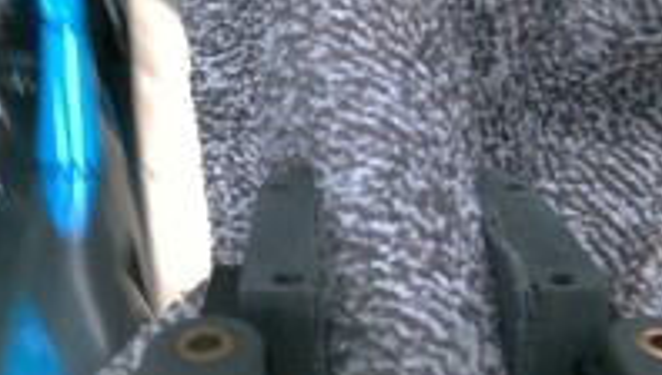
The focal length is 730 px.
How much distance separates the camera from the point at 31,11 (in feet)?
0.38

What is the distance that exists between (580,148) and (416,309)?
1.46 inches

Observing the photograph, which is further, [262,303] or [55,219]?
[55,219]

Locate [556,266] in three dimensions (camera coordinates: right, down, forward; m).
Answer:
(0.022, 0.008, 0.070)

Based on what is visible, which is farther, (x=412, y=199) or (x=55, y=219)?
(x=55, y=219)

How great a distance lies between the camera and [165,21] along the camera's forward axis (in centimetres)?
14.2

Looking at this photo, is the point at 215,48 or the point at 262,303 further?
the point at 215,48

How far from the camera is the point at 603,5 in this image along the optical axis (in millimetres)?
90

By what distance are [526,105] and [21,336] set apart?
7.3cm

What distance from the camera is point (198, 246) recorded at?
0.13m

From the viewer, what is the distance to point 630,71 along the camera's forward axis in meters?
0.09

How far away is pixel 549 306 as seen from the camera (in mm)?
67

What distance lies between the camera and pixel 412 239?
0.07 m

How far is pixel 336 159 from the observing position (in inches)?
3.15

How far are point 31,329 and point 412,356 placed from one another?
55mm

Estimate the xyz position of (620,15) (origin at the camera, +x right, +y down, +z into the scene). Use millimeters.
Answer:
(36, -21, 89)

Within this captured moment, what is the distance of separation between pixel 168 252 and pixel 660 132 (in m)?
0.08

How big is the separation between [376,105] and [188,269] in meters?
0.06

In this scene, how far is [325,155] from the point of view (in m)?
0.08

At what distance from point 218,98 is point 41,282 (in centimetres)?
3.5

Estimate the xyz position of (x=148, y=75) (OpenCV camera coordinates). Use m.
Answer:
(-0.035, -0.021, 0.139)
